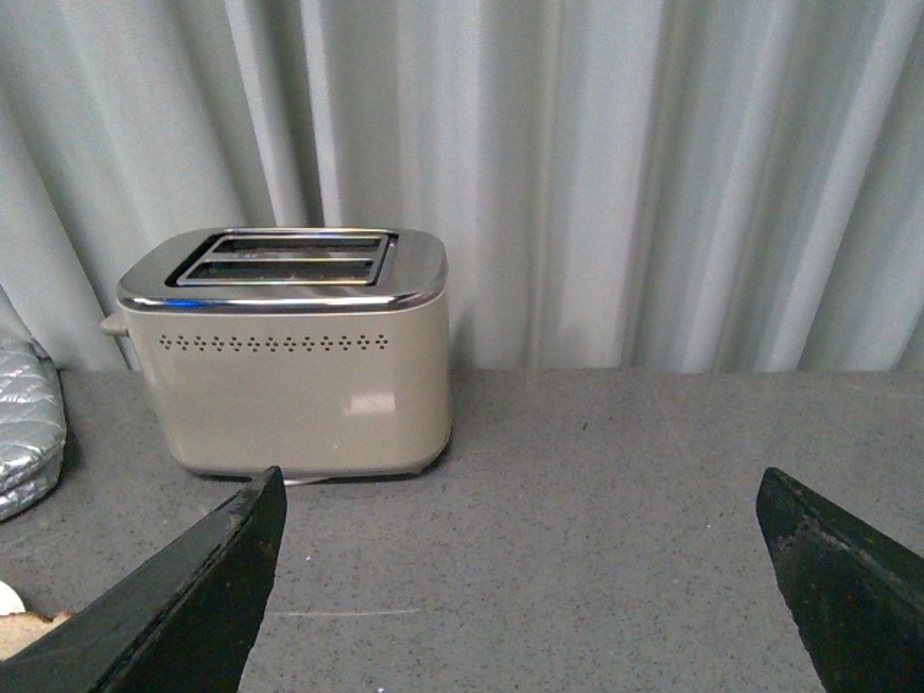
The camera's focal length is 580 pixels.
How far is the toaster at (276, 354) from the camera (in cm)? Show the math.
Physical size: about 23.9 cm
Opposite edges: (137, 354), (448, 354)
Size in pixels = 448 - 137 = 311 px
Depth = focal length * physical size / size in pixels = 580 * 23.9 / 311 = 44.6 cm
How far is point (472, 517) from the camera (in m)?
0.473
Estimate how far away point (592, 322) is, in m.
0.658
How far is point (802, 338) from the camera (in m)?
0.660
